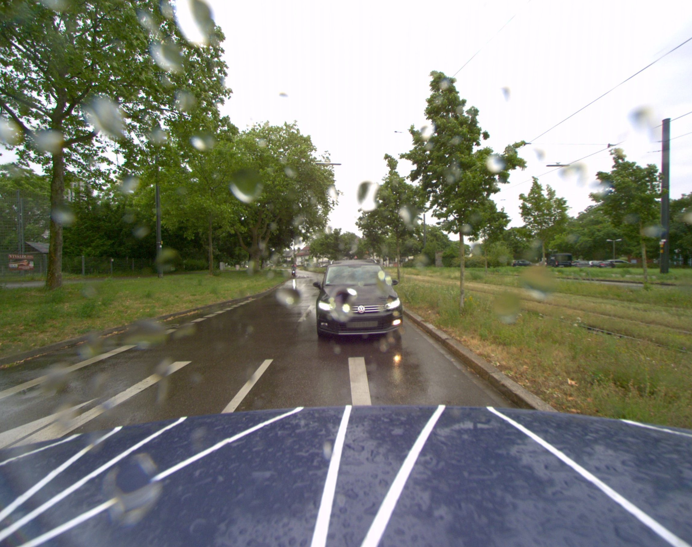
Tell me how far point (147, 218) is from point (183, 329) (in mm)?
26608

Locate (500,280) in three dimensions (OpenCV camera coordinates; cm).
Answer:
(1053, 47, 1867)

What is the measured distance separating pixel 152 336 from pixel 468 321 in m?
8.81

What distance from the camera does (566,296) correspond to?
11.8 metres

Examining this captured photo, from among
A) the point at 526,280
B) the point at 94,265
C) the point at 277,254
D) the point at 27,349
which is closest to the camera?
the point at 27,349

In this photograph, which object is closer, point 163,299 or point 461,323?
point 461,323

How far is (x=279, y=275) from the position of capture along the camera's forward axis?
106ft

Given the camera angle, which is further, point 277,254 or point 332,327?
point 277,254

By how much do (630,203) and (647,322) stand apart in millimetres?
7608

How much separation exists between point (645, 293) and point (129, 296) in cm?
2101

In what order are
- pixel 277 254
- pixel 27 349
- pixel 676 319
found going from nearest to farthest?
pixel 27 349 → pixel 676 319 → pixel 277 254

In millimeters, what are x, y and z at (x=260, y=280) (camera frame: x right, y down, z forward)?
(-7015, 601, 22922)

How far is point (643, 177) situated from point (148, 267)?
1361 inches

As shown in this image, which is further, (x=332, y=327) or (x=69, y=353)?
(x=69, y=353)

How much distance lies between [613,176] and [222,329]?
17810 mm

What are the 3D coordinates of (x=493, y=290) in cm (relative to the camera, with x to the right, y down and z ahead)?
(747, 85, 1390)

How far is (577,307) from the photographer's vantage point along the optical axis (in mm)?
8850

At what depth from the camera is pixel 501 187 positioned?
651cm

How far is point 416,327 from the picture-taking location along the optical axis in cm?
663

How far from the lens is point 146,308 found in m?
9.56

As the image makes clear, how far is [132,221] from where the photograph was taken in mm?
22718

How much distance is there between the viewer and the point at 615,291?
36.0 feet

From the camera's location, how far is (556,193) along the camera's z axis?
52.2 feet
